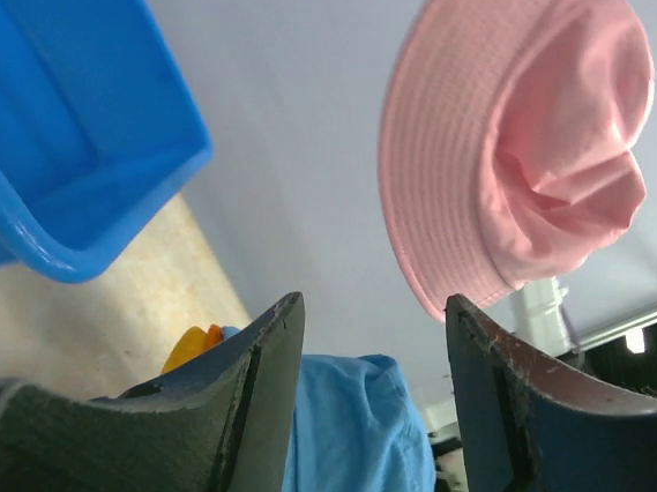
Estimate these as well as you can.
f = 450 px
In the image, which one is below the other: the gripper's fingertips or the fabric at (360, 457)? the fabric at (360, 457)
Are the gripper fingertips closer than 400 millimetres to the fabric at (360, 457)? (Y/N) Y
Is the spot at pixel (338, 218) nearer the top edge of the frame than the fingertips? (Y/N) Y
